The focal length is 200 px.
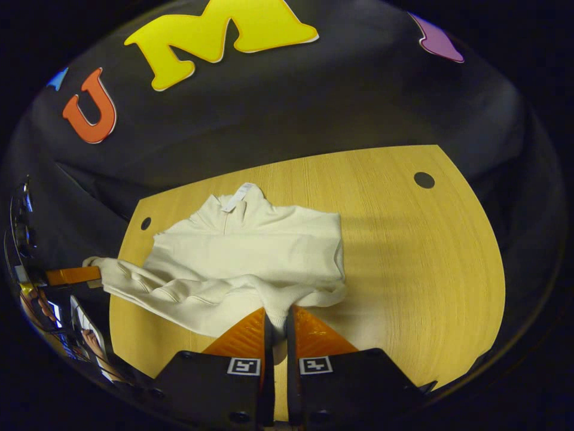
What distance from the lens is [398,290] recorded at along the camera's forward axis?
268 millimetres

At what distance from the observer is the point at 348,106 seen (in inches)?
14.31

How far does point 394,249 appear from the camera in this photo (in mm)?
313

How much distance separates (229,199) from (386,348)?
515 mm

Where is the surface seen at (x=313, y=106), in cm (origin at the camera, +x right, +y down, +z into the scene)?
(6.2, -28.0, 36.9)

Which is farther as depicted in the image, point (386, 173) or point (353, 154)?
point (353, 154)

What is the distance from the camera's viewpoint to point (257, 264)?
14.02 inches

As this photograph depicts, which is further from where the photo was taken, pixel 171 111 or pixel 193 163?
pixel 193 163

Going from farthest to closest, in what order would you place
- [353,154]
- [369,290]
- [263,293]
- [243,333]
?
[353,154] → [369,290] → [263,293] → [243,333]

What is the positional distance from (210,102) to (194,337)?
587 mm

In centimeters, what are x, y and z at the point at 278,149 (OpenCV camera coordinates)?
(-2.0, -20.2, 48.8)

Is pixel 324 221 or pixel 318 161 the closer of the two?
pixel 324 221

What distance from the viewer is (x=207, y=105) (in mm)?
347

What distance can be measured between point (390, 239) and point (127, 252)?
797 millimetres

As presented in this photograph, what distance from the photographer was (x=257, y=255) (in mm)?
370

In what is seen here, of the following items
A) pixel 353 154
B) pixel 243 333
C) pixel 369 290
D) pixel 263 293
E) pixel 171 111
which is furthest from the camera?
pixel 353 154

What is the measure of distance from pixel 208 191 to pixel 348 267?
453mm

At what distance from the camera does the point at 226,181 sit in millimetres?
545

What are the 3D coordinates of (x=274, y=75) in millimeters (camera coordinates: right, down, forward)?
(-21, -329, 294)

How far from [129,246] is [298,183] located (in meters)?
0.633

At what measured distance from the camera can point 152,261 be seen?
0.396 m

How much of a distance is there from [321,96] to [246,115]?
0.589 ft

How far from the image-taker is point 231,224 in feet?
1.439
